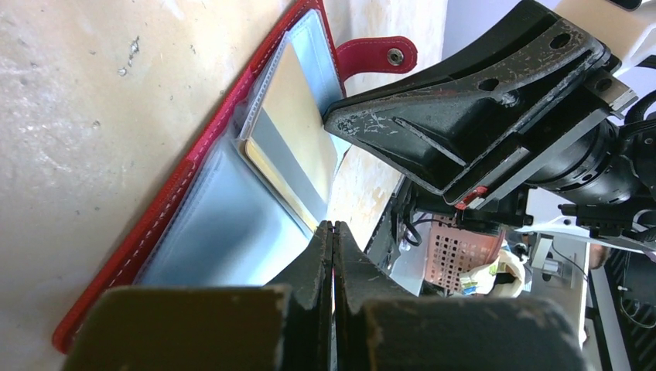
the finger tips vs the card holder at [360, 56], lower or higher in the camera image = lower
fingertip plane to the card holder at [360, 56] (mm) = 92
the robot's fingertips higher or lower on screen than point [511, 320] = higher
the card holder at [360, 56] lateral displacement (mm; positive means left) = -15
